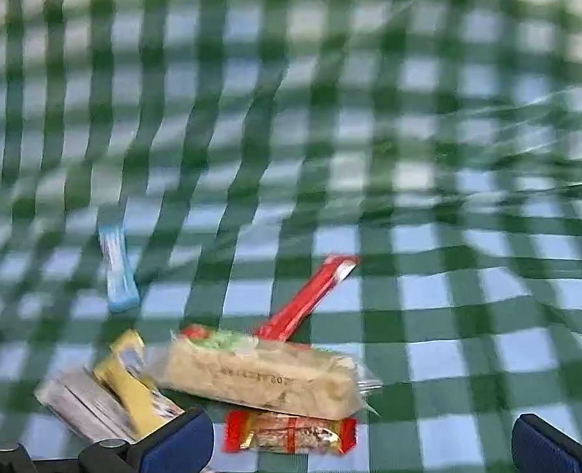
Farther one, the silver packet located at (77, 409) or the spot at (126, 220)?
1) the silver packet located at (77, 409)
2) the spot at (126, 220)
2)

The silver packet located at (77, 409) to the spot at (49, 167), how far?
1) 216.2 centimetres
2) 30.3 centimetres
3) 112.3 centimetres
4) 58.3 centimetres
2)

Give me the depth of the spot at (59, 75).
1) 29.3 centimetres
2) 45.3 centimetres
2)

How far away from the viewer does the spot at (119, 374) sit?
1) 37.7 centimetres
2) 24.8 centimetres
2)

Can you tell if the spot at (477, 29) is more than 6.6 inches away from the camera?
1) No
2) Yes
2)

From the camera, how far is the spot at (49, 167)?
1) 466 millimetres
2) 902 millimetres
1)

